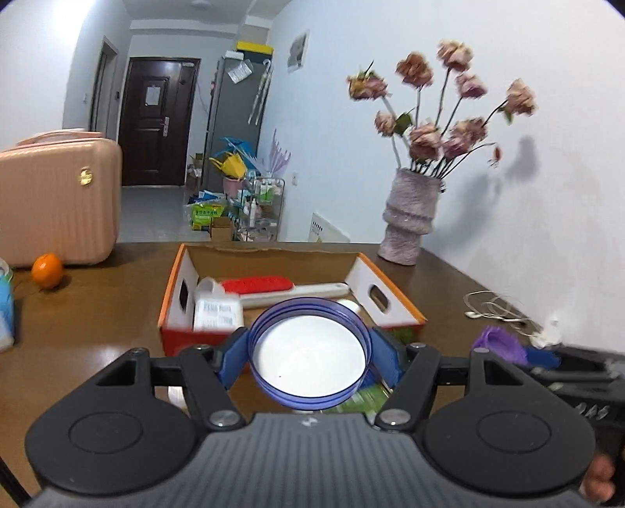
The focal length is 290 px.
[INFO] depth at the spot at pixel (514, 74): 0.54 m
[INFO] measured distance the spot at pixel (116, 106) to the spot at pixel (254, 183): 3.35 m
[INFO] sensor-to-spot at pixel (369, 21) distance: 1.12 m
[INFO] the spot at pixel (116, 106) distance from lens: 3.27 m
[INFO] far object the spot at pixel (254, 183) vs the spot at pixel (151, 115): the spot at pixel (151, 115)
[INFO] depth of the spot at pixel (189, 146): 4.19 m
